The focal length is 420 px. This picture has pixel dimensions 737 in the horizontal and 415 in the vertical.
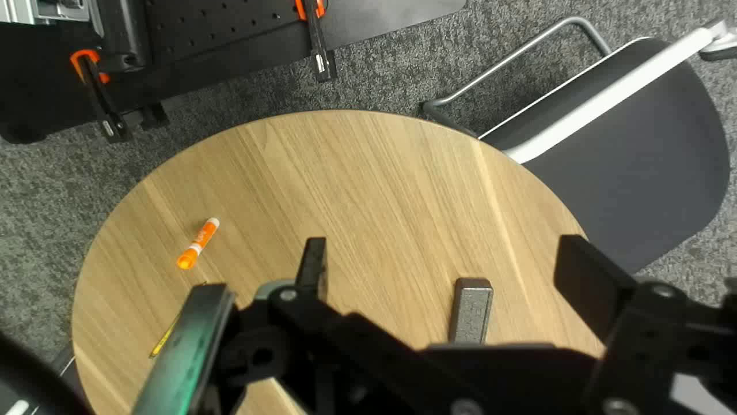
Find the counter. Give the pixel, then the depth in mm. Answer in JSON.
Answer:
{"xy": [369, 202], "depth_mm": 616}

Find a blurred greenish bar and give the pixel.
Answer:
[189, 340]

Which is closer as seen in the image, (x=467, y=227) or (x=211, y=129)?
(x=467, y=227)

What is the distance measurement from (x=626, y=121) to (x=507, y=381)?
814mm

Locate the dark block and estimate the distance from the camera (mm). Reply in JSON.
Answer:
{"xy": [471, 314], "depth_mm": 663}

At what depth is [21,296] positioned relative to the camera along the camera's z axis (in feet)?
4.814

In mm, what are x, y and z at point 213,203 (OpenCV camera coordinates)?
(-225, -8, 609)

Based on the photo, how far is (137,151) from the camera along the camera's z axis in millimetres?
1304

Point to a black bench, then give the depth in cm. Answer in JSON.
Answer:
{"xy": [224, 23], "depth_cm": 53.4}

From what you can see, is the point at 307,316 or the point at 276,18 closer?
the point at 307,316

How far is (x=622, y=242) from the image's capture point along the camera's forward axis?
0.842m

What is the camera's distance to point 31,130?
58.3 cm

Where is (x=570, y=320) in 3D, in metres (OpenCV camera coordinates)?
(0.327, 0.181, 0.690)

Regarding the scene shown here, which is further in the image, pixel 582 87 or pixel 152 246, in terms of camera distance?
pixel 582 87

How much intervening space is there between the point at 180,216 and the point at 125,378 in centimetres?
32.8

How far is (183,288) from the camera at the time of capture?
65.6cm

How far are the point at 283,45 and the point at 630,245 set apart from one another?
0.756 m

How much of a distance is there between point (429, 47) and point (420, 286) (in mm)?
834

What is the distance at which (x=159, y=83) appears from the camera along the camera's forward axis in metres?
0.561

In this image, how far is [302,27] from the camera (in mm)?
544

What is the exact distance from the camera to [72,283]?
1466 mm
